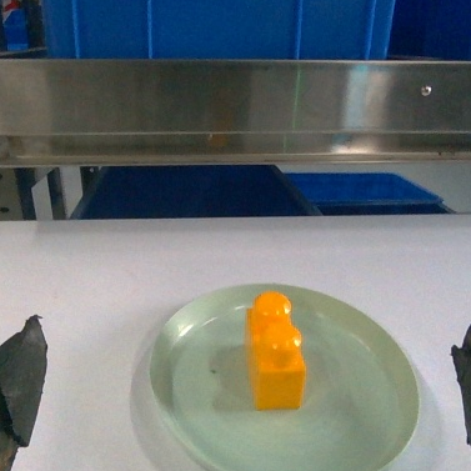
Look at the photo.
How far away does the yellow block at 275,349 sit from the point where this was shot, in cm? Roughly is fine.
31 cm
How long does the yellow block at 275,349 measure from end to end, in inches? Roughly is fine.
3 in
